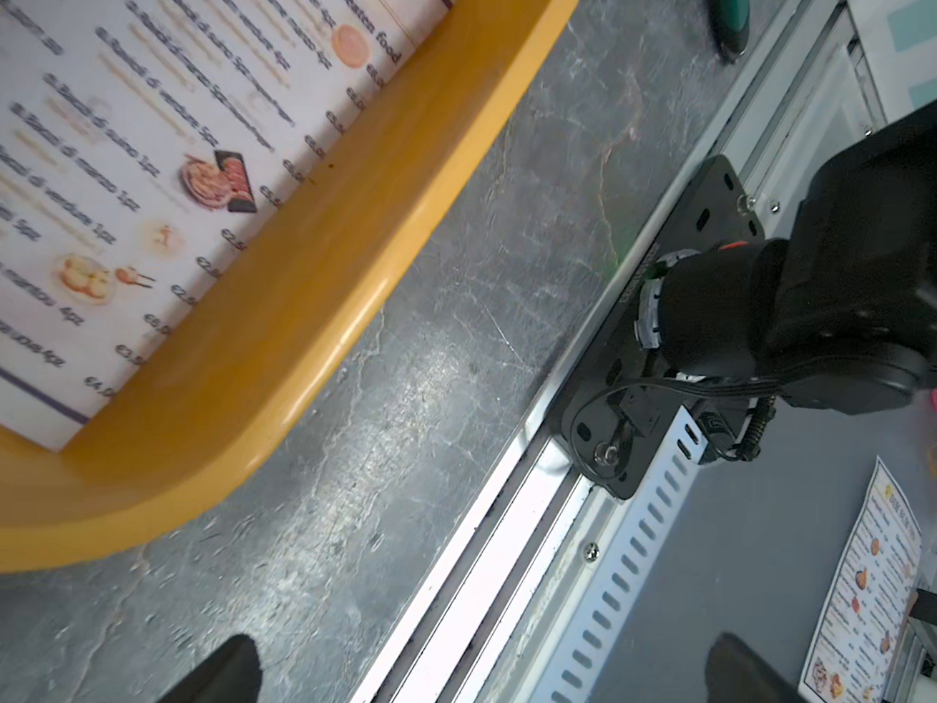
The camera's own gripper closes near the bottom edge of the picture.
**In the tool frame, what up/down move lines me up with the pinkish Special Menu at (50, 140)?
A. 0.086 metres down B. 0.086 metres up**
B

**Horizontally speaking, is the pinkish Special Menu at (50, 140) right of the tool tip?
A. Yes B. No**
B

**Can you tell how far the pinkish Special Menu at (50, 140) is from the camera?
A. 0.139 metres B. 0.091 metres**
A

